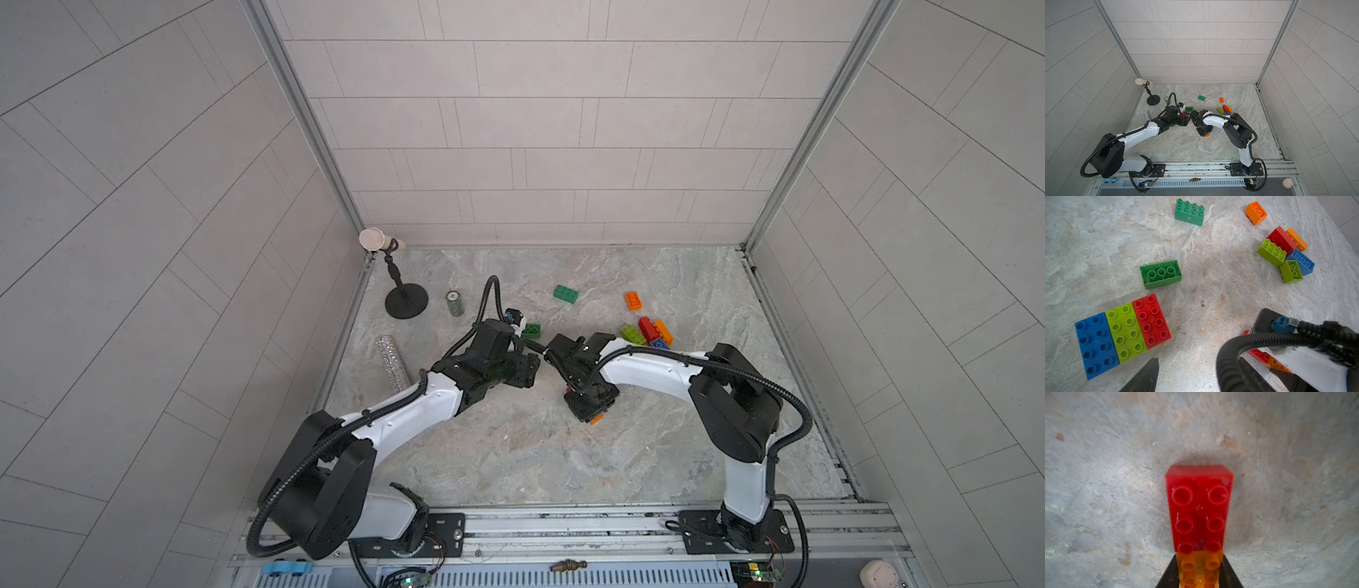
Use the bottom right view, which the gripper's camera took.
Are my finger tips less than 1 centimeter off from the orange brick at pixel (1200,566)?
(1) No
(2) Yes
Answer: 1
